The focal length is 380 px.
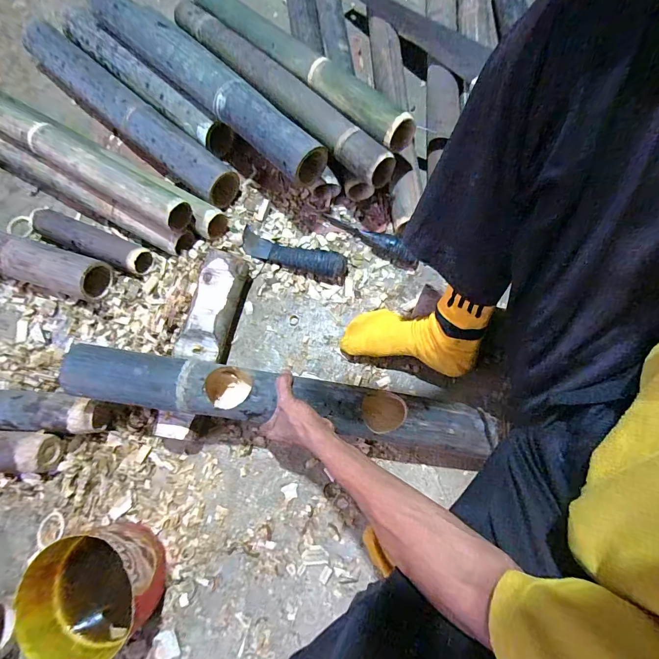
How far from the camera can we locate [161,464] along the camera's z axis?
590mm

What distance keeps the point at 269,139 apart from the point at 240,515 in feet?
1.909

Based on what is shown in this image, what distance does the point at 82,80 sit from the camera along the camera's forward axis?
71.7 cm

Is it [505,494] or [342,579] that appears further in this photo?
[342,579]

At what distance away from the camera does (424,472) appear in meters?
0.582

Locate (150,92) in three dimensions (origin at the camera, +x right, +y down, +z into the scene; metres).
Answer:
(-0.339, -0.450, 0.713)

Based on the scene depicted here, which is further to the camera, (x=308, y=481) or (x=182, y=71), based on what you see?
(x=182, y=71)

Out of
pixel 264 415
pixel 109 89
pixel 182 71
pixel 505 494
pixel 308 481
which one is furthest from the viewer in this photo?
pixel 109 89

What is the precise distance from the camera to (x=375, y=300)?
2.156 ft

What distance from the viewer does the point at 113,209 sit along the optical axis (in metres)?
0.649

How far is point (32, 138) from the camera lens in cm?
63.8

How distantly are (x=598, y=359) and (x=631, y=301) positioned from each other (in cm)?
6.2

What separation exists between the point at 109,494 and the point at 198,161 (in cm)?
56.5

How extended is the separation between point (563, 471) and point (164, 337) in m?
0.570

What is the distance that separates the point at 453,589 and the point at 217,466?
0.409m

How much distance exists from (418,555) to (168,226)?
56.0 cm

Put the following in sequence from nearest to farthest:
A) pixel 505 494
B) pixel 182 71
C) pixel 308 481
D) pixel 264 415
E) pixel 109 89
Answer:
pixel 505 494, pixel 264 415, pixel 308 481, pixel 182 71, pixel 109 89

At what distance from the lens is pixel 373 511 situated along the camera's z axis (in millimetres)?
359

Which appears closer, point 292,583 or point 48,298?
point 292,583

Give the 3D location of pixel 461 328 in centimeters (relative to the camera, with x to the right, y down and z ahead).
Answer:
(17.8, -0.2, 50.5)

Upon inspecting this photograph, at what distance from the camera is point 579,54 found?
241 millimetres

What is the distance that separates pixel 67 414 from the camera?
546mm

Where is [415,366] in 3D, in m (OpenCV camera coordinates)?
(0.141, 0.060, 0.620)
